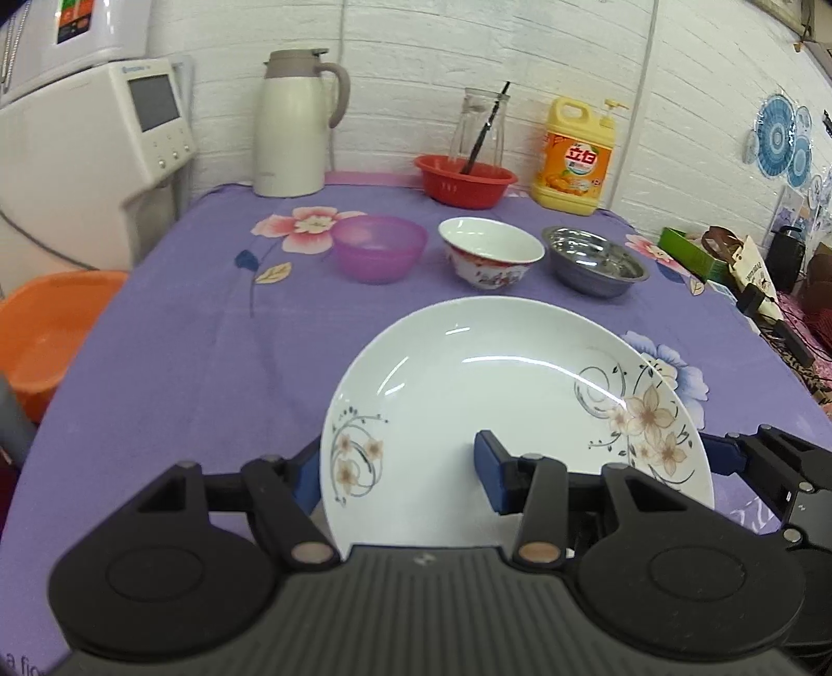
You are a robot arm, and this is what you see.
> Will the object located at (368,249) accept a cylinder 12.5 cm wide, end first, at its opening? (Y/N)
N.
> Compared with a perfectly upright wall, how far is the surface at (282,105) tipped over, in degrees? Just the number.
10
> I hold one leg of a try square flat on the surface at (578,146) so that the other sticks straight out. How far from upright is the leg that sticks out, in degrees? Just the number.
85
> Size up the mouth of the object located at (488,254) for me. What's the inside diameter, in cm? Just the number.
10.2
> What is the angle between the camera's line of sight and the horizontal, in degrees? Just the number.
37
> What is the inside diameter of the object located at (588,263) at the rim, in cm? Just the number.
12.6
